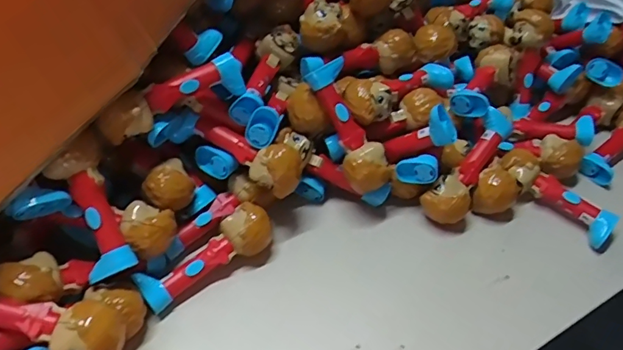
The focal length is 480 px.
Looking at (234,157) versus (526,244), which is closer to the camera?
(234,157)

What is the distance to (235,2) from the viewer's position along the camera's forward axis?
466 mm

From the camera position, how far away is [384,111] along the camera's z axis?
45.8cm

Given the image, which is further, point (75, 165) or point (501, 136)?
point (501, 136)

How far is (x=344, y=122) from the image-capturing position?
44.5 cm

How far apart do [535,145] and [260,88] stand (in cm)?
30.6

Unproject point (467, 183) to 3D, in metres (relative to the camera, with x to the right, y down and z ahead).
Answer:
(0.154, 0.009, 0.479)

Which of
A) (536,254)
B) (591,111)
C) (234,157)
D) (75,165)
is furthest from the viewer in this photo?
(591,111)

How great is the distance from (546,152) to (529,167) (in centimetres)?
4.6

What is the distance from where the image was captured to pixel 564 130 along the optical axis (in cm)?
54.0

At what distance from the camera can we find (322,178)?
18.89 inches

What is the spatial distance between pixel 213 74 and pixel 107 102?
0.092 meters

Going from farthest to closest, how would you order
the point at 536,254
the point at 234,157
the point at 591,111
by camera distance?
the point at 591,111, the point at 536,254, the point at 234,157

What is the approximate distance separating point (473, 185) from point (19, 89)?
0.401m

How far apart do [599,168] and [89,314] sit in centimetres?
52.0

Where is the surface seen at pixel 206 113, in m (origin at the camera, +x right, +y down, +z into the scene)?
(-0.097, -0.057, 0.447)

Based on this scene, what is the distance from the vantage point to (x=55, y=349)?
12.25 inches

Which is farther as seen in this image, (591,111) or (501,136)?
(591,111)

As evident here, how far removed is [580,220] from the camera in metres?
0.488

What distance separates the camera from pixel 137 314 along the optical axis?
1.222 feet

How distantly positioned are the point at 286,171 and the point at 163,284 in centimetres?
13.8

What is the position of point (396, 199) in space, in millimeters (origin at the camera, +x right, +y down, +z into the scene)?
(87, 25, 498)

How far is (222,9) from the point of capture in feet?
1.529
